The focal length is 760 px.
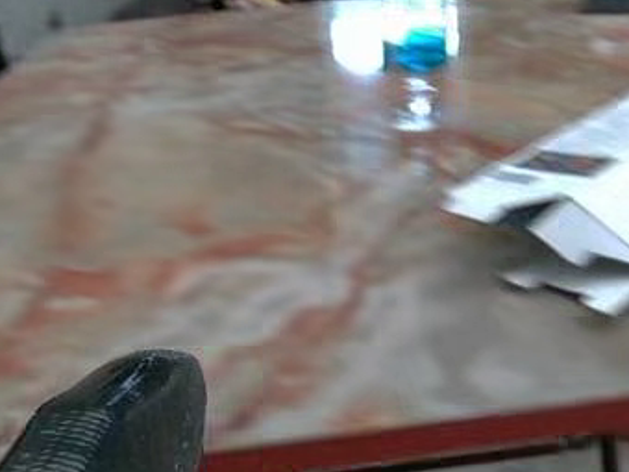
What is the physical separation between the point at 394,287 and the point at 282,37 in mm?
585

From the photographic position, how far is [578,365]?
0.925ft

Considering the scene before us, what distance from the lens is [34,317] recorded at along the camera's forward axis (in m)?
0.37

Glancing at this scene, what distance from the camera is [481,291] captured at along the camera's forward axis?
33.9 centimetres

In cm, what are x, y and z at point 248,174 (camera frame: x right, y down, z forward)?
(-4.2, -3.9, 49.8)

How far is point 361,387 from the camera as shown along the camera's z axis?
286 mm

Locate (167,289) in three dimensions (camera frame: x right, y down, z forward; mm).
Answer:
(-72, 27, 378)

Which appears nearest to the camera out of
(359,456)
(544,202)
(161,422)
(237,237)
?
(161,422)

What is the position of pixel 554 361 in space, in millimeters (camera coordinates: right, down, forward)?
(95, 50, 286)

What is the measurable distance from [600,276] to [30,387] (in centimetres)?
25.0

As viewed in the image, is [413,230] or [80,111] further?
[80,111]

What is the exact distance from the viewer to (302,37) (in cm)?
86.6

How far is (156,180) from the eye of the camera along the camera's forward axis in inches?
20.10

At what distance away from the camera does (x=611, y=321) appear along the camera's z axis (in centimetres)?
30.5

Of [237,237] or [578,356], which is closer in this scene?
[578,356]

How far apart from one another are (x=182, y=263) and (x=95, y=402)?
0.33 m

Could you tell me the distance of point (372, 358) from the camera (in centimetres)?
30.3

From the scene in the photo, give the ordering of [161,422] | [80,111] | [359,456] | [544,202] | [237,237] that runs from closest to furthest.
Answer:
1. [161,422]
2. [359,456]
3. [544,202]
4. [237,237]
5. [80,111]

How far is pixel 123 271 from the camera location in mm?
400

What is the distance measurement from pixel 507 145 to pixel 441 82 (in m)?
0.07

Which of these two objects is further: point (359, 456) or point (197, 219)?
point (197, 219)

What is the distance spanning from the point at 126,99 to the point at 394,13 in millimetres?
291

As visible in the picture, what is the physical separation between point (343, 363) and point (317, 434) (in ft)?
0.14
